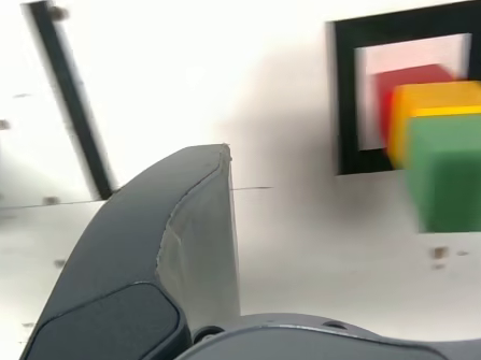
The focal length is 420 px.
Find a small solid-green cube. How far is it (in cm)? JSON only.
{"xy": [470, 162], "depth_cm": 16.5}
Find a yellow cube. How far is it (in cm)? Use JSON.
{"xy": [451, 98], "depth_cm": 20.2}
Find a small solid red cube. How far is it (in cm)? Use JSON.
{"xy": [398, 76], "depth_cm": 25.6}
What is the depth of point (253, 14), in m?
0.26
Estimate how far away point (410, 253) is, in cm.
32.9
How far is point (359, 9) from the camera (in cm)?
24.9
